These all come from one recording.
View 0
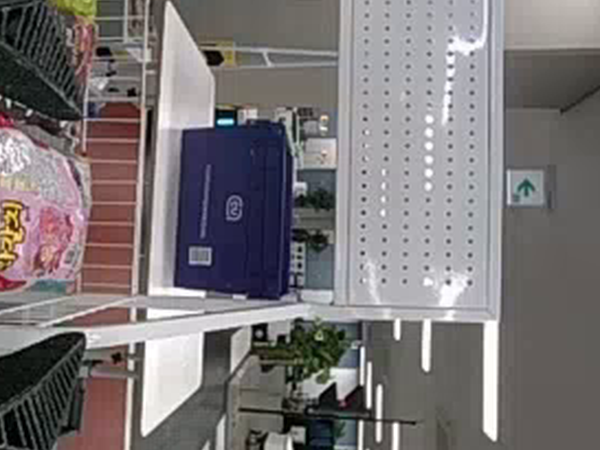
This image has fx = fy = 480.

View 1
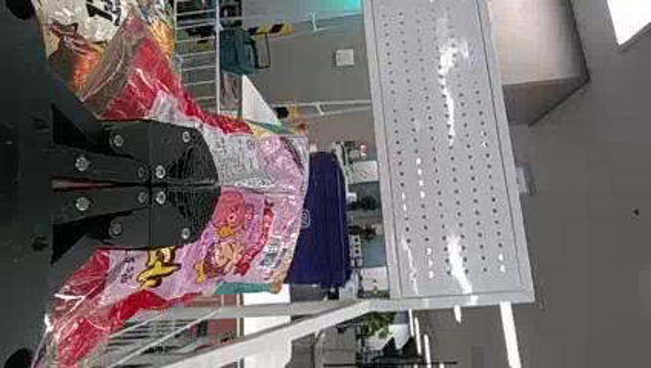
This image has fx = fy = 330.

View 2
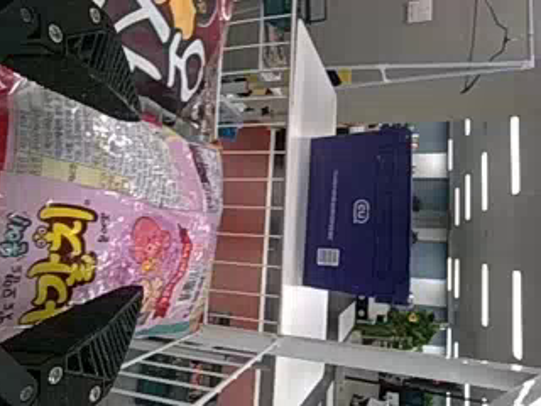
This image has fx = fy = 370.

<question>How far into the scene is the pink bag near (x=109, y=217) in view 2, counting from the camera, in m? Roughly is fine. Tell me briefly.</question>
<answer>I'd say 0.2 m.</answer>
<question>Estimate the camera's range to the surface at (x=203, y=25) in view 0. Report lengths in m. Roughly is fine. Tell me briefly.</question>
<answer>Somewhere near 2.4 m.</answer>
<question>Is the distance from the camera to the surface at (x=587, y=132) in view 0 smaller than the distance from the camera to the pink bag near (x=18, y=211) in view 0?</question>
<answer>Nope.</answer>
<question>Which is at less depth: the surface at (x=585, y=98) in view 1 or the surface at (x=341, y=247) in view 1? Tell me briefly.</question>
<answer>Pretty sure it's the surface at (x=341, y=247) in view 1.</answer>
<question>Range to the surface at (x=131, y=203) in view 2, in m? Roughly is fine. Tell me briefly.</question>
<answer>Close to 0.2 m.</answer>
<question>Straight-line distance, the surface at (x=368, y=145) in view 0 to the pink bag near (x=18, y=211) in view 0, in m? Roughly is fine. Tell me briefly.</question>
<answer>I'd say 0.4 m.</answer>
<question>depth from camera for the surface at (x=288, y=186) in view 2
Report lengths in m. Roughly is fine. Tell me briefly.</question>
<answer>It's about 1.1 m away.</answer>
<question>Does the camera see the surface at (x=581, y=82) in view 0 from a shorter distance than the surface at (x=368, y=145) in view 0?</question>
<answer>Nope.</answer>
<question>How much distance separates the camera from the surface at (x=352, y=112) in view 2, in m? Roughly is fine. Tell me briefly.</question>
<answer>Maybe 2.4 m.</answer>
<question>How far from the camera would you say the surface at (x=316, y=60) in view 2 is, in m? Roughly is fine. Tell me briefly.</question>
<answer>1.3 m, roughly.</answer>
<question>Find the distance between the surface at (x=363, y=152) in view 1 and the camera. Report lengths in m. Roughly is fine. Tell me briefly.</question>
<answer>It's about 7.5 m away.</answer>
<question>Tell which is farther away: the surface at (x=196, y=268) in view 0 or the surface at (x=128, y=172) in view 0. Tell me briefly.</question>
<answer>It would be the surface at (x=128, y=172) in view 0.</answer>
